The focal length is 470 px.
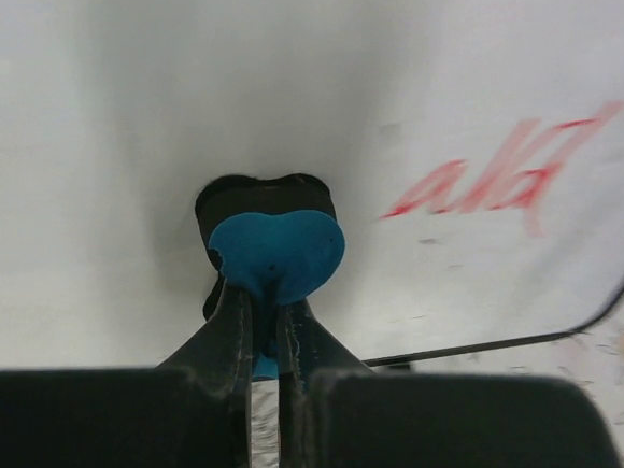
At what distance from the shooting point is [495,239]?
164 millimetres

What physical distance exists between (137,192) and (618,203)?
0.496ft

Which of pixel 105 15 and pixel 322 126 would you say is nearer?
pixel 105 15

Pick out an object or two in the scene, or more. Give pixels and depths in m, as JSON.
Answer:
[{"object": "smudgy red scrawl", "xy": [509, 174], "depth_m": 0.142}, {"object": "blue eraser", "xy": [274, 251], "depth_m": 0.115}]

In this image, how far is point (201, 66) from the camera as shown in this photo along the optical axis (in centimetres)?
10.3

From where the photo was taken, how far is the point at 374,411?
0.110 ft

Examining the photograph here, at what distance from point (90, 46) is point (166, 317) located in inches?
3.99

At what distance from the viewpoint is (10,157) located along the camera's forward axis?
11.2 centimetres

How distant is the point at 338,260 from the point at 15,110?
3.37 inches

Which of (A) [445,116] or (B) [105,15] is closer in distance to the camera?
(B) [105,15]

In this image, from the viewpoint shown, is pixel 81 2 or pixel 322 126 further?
pixel 322 126

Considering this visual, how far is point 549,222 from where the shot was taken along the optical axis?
0.162m

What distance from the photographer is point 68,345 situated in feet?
0.570

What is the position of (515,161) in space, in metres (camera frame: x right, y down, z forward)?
(0.058, -0.021, 0.139)

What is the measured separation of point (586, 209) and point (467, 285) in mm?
48

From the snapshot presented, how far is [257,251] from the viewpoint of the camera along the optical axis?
4.53 inches

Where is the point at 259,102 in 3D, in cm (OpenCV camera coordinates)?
(-1.3, -3.2, 11.2)

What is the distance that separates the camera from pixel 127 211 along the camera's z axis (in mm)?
129
